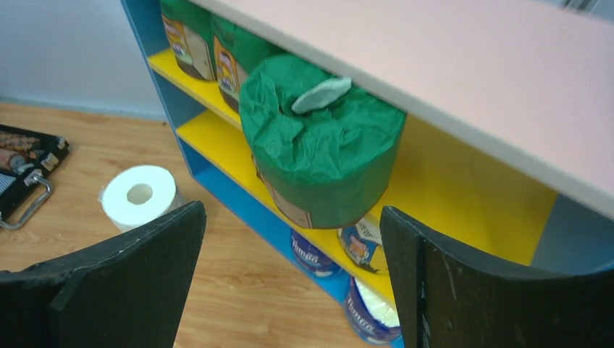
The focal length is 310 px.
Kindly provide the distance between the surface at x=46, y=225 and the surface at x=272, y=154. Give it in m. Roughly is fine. about 0.60 m
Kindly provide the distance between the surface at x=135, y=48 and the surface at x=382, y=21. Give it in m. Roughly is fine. about 0.56 m
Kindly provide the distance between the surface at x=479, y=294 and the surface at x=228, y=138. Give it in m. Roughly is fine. about 0.48 m
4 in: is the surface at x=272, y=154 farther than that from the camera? yes
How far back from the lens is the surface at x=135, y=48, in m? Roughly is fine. about 0.61 m
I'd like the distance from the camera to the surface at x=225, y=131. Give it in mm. about 522 mm
